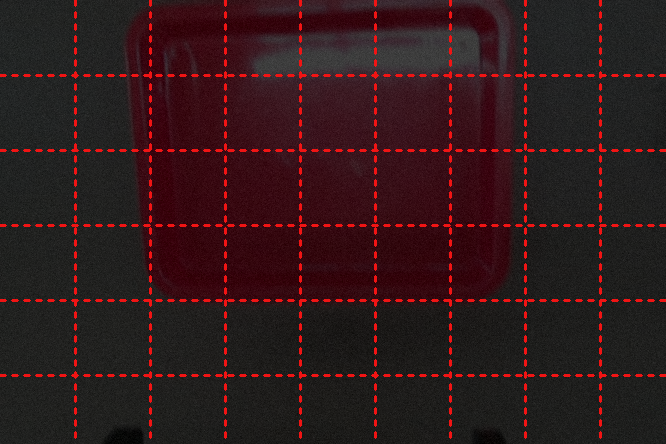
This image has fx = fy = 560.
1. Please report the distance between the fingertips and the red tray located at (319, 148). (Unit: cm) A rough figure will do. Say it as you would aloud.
Thirty-eight centimetres
